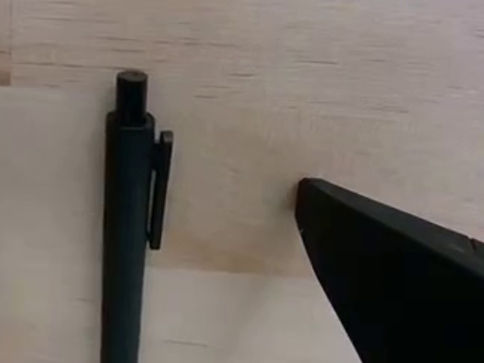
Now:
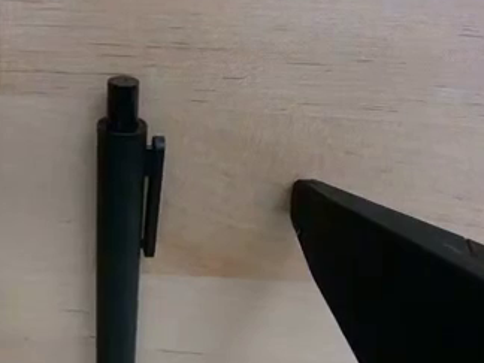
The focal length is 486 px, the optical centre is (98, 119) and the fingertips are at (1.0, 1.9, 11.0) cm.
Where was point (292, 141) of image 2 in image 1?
[300, 139]
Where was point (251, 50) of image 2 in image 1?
[262, 47]
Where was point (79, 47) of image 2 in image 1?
[90, 40]
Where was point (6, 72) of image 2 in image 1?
[17, 64]
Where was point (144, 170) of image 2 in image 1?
[151, 164]
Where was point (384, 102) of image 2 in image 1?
[395, 102]
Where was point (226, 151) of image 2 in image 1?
[234, 147]
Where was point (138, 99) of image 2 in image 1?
[146, 94]
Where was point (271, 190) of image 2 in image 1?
[277, 187]
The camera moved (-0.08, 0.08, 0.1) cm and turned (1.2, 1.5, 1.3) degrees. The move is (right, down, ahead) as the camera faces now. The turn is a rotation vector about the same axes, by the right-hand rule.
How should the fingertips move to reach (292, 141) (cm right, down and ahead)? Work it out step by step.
Match in image 1: (300, 139)
Lens distortion: small
Corrected for the turn = (300, 139) rotated by (-1.2, -1.5, -1.3) degrees = (286, 145)
Shift in x = 286 - 292 = -6 px, too small to triangulate
Estimated depth ≈ 10.6 cm
Right of the camera = (x - centre x) * depth / focal length = (292 - 98) * 10.6 / 486 = 4.2 cm
Down from the camera = (y - centre y) * depth / focal length = (141 - 119) * 10.6 / 486 = 0.5 cm
From the fingertips = (right, down, depth) - fingertips = (4.2, 0.5, 10.6) - (1.0, 1.9, 11.0) = (3.2, -1.4, -0.4) cm
Would the fingertips close on that exact spot? maybe
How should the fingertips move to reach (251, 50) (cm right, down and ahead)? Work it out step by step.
Match in image 1: (262, 47)
Lens distortion: small
Corrected for the turn = (262, 47) rotated by (-1.2, -1.5, -1.3) degrees = (246, 54)
Shift in x = 246 - 251 = -5 px, too small to triangulate
Estimated depth ≈ 9.8 cm
Right of the camera = (x - centre x) * depth / focal length = (251 - 98) * 9.8 / 486 = 3.1 cm
Down from the camera = (y - centre y) * depth / focal length = (50 - 119) * 9.8 / 486 = -1.4 cm
From the fingertips = (right, down, depth) - fingertips = (3.1, -1.4, 9.8) - (1.0, 1.9, 11.0) = (2.1, -3.3, -1.2) cm
Would the fingertips close on that exact spot? no
